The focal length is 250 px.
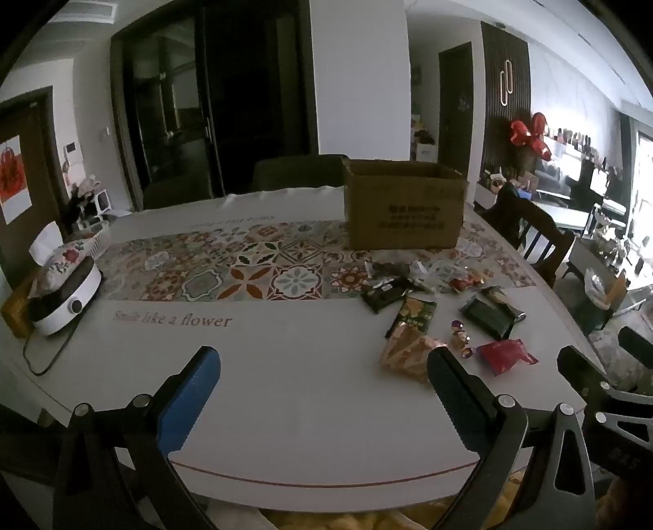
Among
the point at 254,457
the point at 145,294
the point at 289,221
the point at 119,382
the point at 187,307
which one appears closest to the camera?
the point at 254,457

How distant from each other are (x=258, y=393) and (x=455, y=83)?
361.3 cm

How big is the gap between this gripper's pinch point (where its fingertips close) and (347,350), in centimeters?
18.4

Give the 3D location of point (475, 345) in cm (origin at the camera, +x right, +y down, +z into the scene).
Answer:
(20.5, 9.1, 28.5)

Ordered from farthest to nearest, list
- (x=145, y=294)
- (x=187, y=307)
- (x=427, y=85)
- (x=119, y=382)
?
(x=427, y=85) > (x=145, y=294) > (x=187, y=307) > (x=119, y=382)

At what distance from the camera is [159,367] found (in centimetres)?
27.9

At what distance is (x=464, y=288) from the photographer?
36.3 cm

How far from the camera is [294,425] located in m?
0.226

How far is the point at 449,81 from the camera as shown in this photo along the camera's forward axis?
7.283 ft

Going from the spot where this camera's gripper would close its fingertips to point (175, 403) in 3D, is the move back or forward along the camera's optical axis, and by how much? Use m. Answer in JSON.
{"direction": "back", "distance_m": 0.066}

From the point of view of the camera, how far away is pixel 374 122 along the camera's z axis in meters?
1.328

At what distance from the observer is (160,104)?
1241 millimetres

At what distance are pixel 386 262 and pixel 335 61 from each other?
4.606 feet

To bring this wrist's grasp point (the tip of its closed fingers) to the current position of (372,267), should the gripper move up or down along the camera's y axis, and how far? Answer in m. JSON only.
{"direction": "up", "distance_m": 0.051}

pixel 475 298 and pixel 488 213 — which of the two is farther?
pixel 488 213

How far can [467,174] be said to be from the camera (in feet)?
7.906

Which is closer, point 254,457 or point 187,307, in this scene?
point 254,457

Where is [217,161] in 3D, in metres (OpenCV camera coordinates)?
(-0.764, -0.840, 1.562)

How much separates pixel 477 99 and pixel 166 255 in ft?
9.848

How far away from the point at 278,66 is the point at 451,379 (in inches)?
75.02

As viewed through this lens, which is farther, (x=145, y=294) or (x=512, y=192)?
(x=512, y=192)

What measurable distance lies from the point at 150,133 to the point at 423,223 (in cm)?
205.0

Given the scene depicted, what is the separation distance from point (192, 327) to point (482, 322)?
429mm

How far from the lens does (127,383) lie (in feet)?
0.824

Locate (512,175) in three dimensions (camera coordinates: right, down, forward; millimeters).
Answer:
(2028, -1094, 1963)

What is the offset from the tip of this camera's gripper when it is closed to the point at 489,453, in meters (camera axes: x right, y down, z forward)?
(0.044, 0.011, -0.088)

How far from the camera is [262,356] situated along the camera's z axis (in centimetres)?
30.0
